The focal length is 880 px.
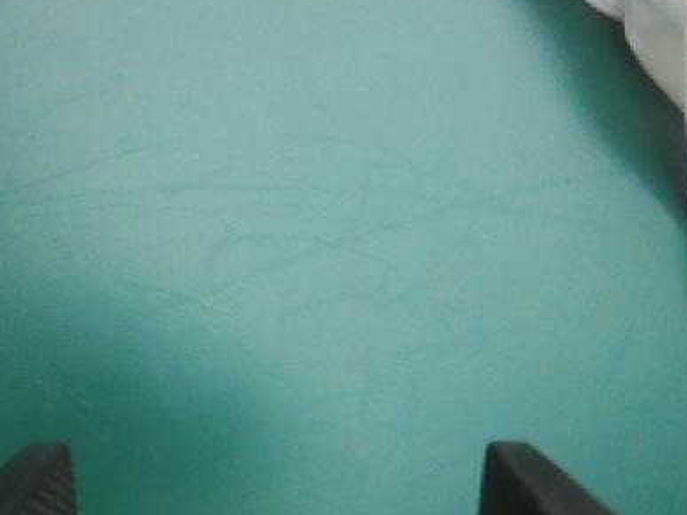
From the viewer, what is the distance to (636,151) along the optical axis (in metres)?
0.270

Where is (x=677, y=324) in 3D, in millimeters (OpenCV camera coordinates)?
(97, 20, 266)

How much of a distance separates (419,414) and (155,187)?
0.313ft

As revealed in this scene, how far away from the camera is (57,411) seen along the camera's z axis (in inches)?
8.70

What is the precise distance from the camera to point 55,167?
227mm

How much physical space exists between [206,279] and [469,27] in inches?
4.20

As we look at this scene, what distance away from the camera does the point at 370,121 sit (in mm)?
250

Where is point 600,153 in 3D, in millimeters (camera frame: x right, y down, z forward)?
(75, -30, 267)

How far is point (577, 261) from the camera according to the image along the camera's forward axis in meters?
0.261

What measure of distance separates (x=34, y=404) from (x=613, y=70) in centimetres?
19.1

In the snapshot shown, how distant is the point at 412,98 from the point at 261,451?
0.108 m

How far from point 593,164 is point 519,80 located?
0.033 meters

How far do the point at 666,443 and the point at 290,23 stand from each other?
161 millimetres

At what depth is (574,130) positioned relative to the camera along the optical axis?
26.5 centimetres

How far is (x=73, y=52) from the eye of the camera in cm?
23.1

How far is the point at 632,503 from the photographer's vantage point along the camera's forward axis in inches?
10.08

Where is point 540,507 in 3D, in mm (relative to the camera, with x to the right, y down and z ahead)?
(21, 27, 98)

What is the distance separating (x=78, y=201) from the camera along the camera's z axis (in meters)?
0.227
